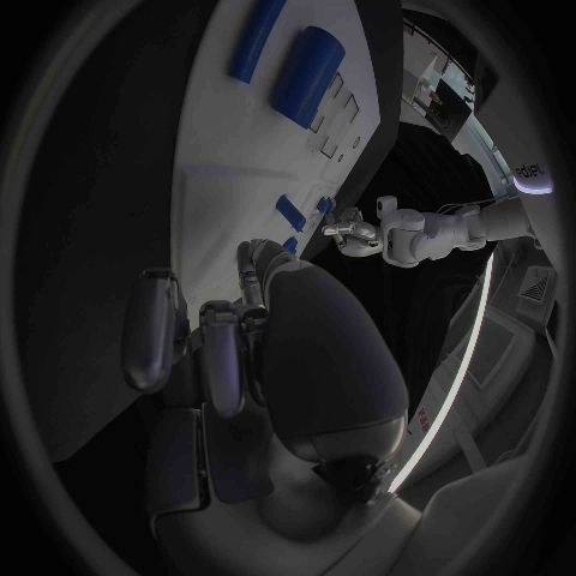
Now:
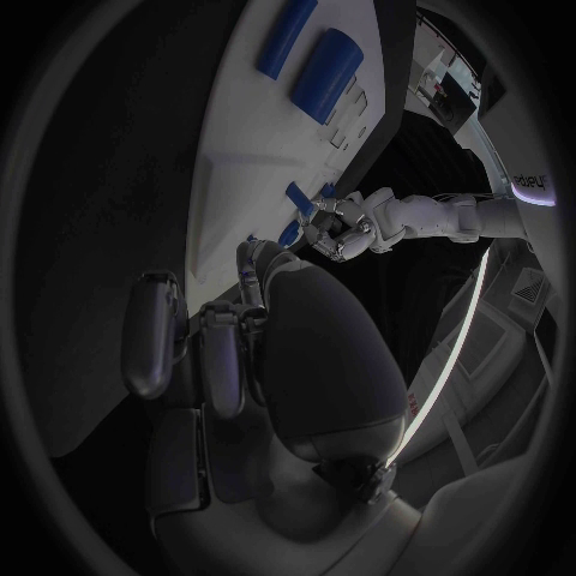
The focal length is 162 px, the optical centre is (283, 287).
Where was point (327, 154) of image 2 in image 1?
[320, 166]
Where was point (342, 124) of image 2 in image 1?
[333, 131]
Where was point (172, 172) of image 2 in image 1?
[150, 187]
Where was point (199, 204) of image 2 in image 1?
[179, 220]
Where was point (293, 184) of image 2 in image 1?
[283, 197]
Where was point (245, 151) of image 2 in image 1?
[227, 164]
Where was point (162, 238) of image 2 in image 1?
[145, 255]
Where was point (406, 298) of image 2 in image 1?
[412, 311]
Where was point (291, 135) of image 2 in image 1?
[277, 145]
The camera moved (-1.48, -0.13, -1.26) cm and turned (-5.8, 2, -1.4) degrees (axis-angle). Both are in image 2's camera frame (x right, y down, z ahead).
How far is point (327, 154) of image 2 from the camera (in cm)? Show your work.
In image 1: (320, 166)
Lens distortion: too large to triangulate
Estimated depth: about 21.7 cm
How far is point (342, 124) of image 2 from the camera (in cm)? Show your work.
In image 1: (333, 131)
Lens distortion: too large to triangulate
Estimated depth: about 14.4 cm
